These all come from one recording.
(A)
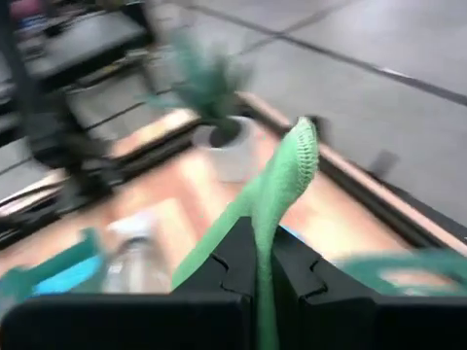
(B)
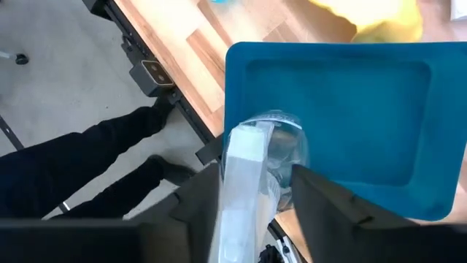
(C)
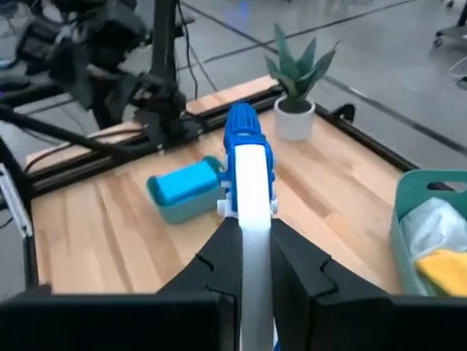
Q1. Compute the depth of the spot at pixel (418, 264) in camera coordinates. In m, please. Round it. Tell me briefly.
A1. Roughly 0.5 m.

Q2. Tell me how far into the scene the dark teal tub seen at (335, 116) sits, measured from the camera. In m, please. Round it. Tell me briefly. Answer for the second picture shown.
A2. 0.3 m or so.

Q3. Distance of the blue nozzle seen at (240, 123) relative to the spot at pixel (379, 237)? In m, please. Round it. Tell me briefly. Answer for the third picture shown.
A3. 0.5 m

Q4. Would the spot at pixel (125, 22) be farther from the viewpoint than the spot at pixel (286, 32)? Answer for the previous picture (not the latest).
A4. Yes.

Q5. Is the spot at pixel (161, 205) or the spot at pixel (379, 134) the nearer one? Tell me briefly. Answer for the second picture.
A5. the spot at pixel (161, 205)

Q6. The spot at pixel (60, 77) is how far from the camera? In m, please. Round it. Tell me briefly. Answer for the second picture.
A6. 1.4 m from the camera.

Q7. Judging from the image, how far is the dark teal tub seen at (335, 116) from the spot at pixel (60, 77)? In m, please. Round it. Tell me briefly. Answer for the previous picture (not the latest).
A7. About 1.6 m.

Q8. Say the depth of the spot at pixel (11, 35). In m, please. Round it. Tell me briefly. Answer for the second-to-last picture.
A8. Roughly 1.5 m.

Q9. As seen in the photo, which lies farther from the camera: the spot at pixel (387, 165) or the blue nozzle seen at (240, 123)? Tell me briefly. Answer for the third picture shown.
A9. I think the spot at pixel (387, 165).

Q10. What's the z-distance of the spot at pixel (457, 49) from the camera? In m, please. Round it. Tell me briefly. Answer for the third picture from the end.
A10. 2.3 m from the camera.

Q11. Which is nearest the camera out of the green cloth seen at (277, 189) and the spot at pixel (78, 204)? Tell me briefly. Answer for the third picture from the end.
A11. The green cloth seen at (277, 189) is the nearer one.

